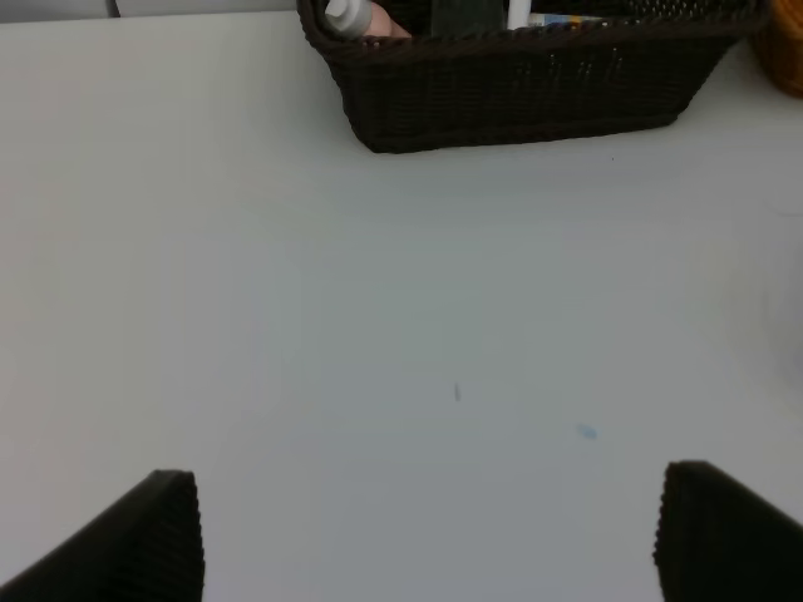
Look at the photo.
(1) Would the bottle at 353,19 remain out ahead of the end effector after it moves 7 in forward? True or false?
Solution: True.
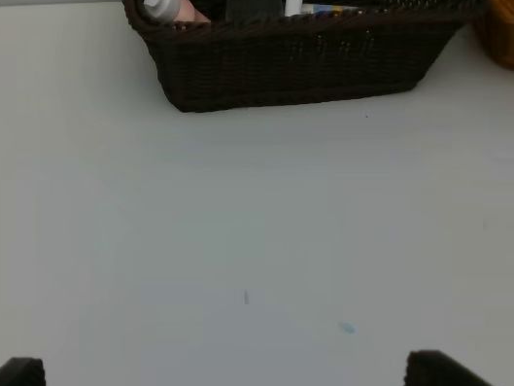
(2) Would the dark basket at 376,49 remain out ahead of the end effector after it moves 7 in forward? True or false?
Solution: True.
